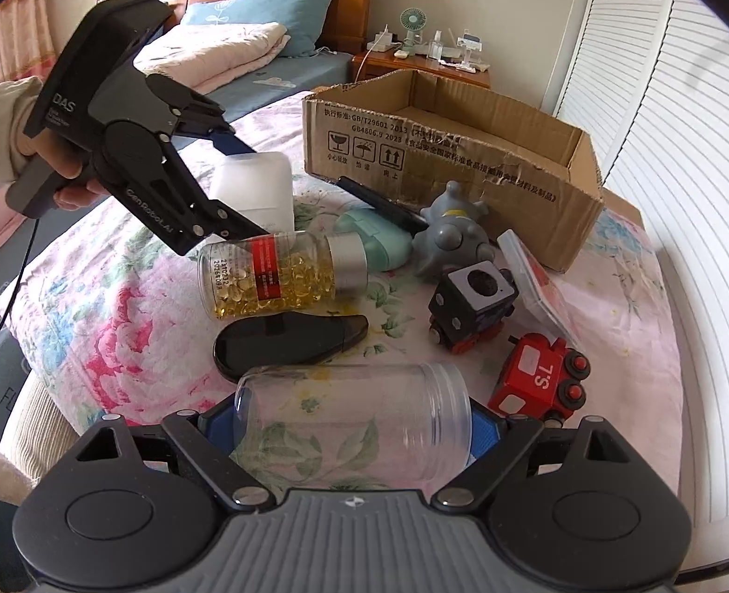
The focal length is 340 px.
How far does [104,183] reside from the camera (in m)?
0.13

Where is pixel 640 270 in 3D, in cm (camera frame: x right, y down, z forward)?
(28.8, -3.1, 27.7)

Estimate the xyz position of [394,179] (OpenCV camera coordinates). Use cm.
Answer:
(2.4, -9.6, 27.2)

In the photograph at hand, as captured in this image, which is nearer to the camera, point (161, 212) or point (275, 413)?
point (275, 413)

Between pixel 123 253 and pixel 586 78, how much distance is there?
1.37 meters

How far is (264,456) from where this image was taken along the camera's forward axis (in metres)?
0.11

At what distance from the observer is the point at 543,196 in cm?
21.7

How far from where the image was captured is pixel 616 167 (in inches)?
23.61

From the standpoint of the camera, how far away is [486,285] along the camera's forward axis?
17.3cm

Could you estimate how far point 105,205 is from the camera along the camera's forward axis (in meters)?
0.27

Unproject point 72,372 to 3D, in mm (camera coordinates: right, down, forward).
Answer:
(-184, 45, 158)

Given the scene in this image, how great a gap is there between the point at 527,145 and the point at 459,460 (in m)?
0.43

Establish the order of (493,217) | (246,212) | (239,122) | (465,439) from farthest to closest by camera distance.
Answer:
1. (239,122)
2. (493,217)
3. (246,212)
4. (465,439)

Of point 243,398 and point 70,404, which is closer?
point 243,398

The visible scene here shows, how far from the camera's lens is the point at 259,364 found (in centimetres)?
17.0

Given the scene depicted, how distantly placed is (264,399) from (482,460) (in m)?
0.08

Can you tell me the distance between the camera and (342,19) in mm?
1023

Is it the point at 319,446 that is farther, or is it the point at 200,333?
the point at 200,333

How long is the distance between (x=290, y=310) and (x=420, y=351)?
7.8cm

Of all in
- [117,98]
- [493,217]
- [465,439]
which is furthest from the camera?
[493,217]

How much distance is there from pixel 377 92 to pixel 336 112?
0.463 feet

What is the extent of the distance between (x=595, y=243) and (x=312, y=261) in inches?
11.40

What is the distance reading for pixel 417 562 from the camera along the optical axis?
3.9 cm
